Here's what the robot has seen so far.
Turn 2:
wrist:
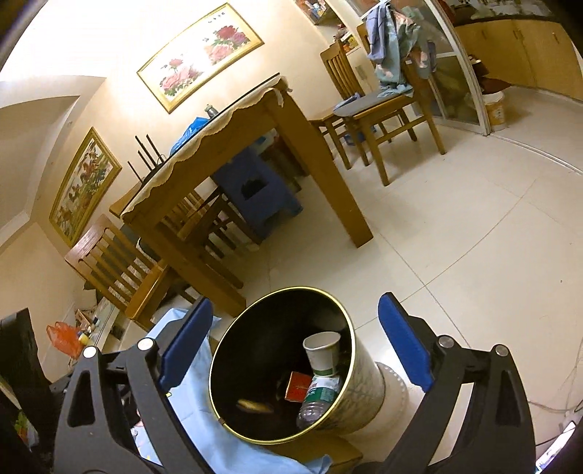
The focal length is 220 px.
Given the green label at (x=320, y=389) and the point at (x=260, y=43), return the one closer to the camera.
The green label at (x=320, y=389)
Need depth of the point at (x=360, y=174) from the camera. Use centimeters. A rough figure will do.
Around 146 centimeters
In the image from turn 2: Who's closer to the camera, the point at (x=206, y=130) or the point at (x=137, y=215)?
The point at (x=206, y=130)
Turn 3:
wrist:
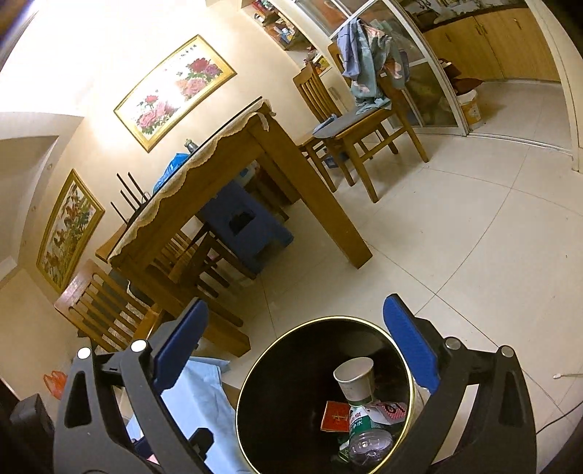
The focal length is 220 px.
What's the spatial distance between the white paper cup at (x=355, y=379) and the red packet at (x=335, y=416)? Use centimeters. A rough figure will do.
Around 14 centimeters
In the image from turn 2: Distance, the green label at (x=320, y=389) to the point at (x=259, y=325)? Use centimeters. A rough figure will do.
Around 16 centimeters
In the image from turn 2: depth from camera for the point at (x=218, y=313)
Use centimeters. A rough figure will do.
Around 121 centimeters
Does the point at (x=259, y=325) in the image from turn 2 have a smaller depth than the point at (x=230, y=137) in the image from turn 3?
Yes
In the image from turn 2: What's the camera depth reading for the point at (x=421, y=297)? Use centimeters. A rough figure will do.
Around 63 centimeters
